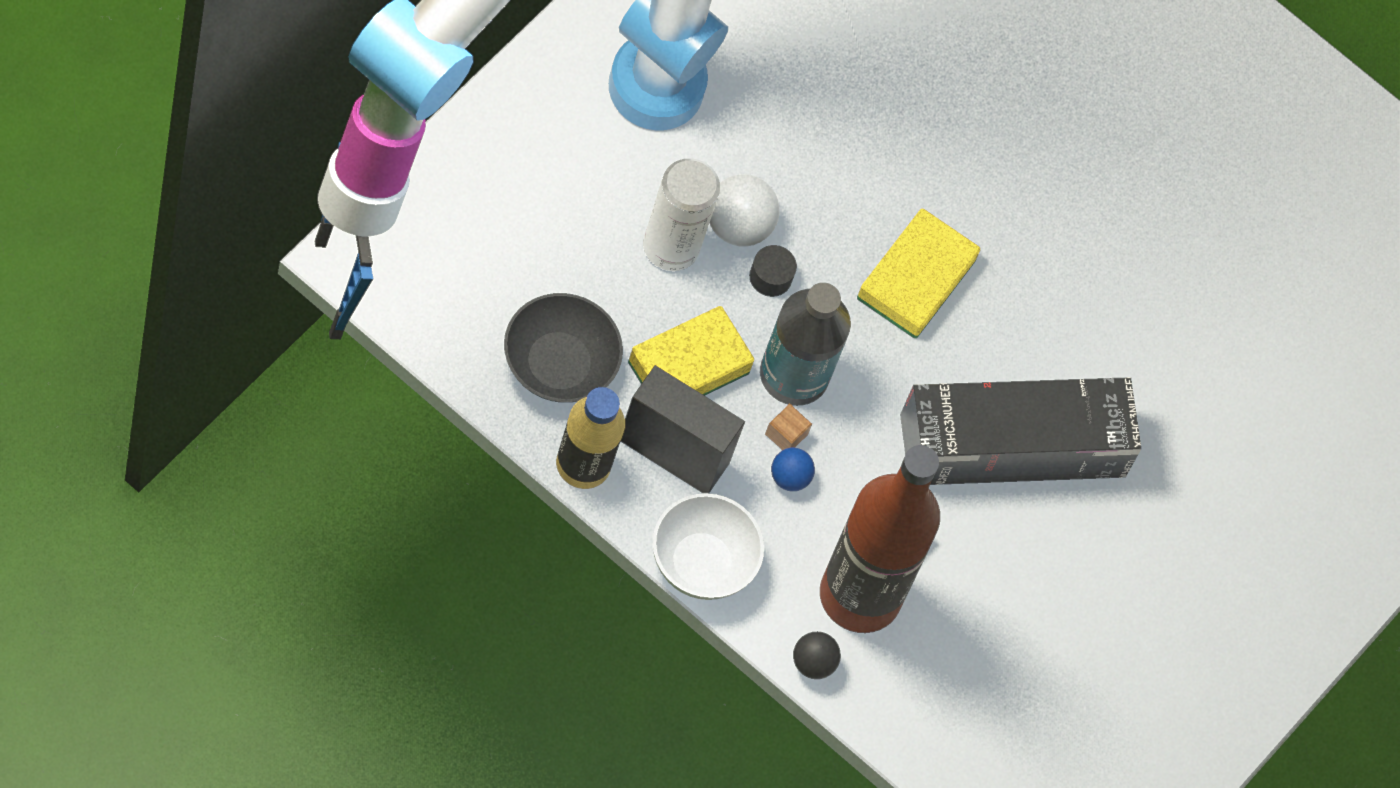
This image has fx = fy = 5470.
How far from the sponge at x=696, y=353 is the spot at pixel x=1345, y=701? In m, please. Digits only. 1.09
Could you check which is nearer to the camera, the sponge at x=696, y=353 or the spot at pixel x=282, y=357? sponge at x=696, y=353
please estimate depth for the bottle at x=883, y=545
In m, please. Digits only. 4.73
What depth would a depth sensor at the camera report for the spot at pixel x=943, y=589? In m, please. Digits only. 4.93
Where along the depth axis is the ball at x=745, y=210, counting from the camera? In m, please. Digits only. 4.99
Distance from camera to the spot at pixel x=911, y=585: does it exceed 9 m? No
Find the distance between the bottle at x=883, y=545 and the ball at x=745, y=210. In m, please. Digits only. 0.41
I'd like the distance from the camera to the spot at pixel x=782, y=435. In m, please. Digits only. 4.94
